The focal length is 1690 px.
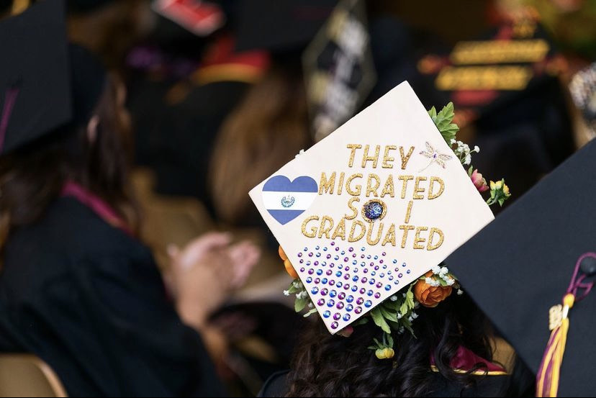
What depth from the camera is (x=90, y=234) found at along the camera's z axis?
3.64 metres

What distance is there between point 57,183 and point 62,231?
0.15 m

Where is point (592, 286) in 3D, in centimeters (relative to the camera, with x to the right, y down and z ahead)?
(39, 12, 224)

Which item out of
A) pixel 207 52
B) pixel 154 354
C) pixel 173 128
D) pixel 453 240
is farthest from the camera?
pixel 207 52

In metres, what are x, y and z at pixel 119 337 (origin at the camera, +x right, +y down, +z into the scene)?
(-0.38, 0.29, 3.56)

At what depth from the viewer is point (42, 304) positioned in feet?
11.5

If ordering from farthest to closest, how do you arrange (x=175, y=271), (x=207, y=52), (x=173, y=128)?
(x=207, y=52), (x=173, y=128), (x=175, y=271)

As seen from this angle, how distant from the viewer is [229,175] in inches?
219

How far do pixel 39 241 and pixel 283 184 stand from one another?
4.28ft

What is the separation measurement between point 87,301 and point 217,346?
839mm

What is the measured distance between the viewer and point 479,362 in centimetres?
256

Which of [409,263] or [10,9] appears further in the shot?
[10,9]

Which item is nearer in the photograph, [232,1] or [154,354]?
[154,354]

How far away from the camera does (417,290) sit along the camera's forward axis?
235 cm

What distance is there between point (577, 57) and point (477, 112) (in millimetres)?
1342

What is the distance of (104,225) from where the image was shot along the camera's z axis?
12.2ft

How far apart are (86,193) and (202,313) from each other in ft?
1.78

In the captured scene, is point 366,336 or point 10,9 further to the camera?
point 10,9

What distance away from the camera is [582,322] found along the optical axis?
2225mm

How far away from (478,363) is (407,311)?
23cm

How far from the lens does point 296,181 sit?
2.44 metres

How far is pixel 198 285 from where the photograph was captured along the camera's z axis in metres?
4.21

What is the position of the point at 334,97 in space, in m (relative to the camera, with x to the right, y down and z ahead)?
(0.12, -0.33, 5.56)
